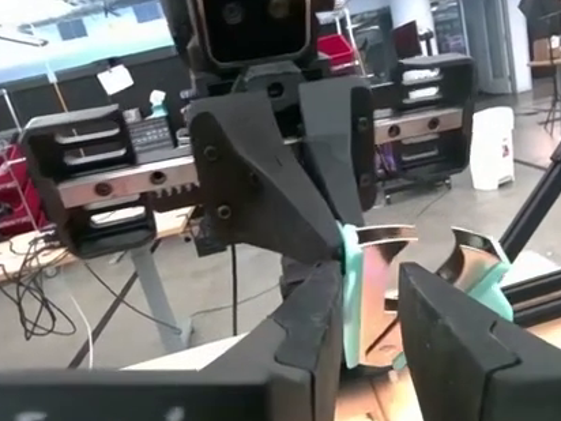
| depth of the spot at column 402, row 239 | 115 millimetres |
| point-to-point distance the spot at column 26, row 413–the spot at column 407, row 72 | 190 millimetres |
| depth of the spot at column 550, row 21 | 4206 millimetres |
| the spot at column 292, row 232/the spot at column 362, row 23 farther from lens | the spot at column 362, row 23 |
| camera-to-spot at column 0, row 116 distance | 4127 millimetres |
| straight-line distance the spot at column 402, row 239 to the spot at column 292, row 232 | 37 millimetres |
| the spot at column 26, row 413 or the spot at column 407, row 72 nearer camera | the spot at column 26, row 413 |
